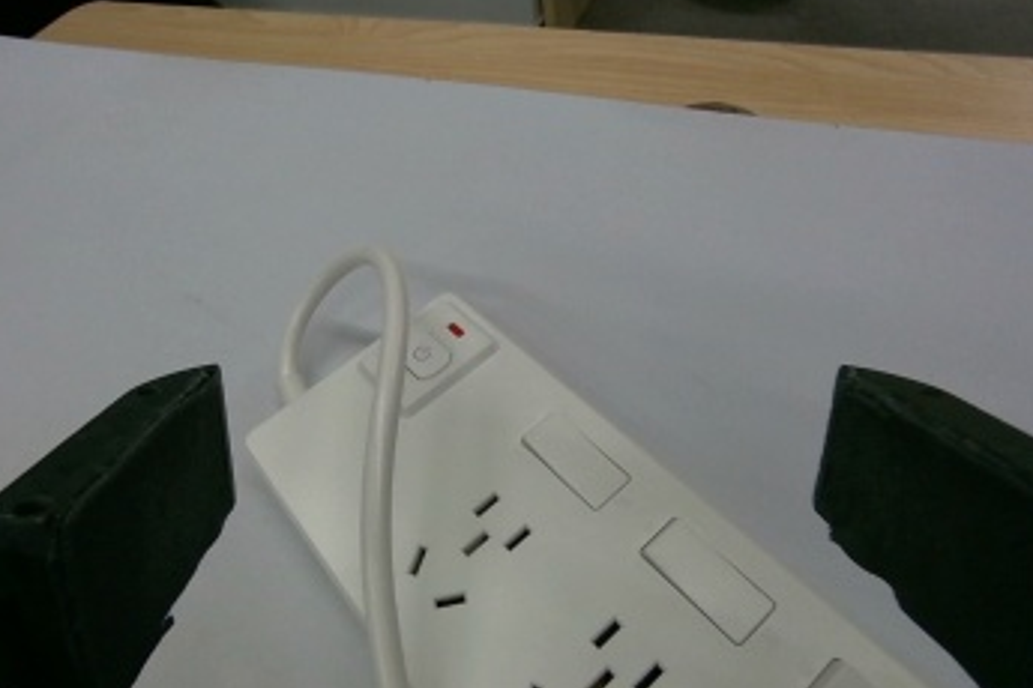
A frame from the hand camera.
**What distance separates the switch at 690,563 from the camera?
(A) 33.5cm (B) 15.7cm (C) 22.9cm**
(B) 15.7cm

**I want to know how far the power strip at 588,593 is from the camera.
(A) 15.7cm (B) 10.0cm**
(A) 15.7cm

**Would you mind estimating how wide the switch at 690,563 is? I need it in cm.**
1.2cm

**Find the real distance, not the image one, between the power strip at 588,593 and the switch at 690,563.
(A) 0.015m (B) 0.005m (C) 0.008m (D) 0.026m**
(D) 0.026m

